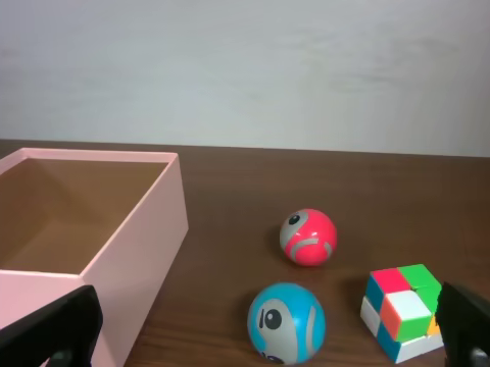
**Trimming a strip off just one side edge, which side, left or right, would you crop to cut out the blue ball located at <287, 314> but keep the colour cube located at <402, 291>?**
Left.

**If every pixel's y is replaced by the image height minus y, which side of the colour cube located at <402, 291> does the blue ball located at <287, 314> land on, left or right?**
Left.

